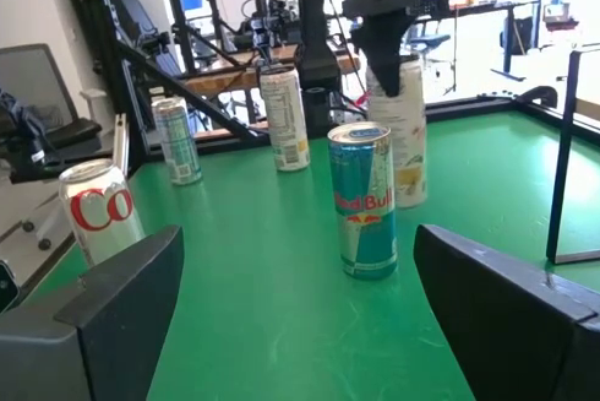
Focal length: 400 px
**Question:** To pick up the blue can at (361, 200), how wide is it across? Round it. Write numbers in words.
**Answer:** Five centimetres.

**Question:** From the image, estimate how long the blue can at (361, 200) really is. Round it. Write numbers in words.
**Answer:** Fourteen centimetres.

